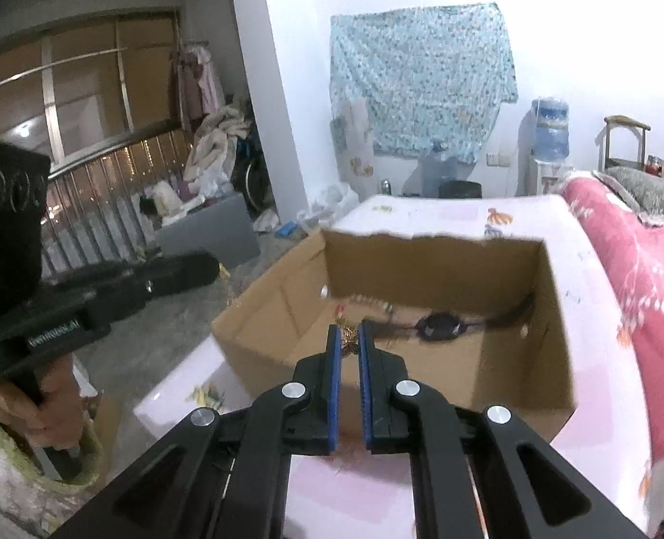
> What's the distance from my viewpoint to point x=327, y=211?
~1743 millimetres
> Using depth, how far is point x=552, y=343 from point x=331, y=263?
~307 millimetres
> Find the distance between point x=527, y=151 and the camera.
~1549 millimetres
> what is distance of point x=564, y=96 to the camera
~1194 millimetres
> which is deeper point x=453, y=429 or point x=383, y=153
point x=383, y=153
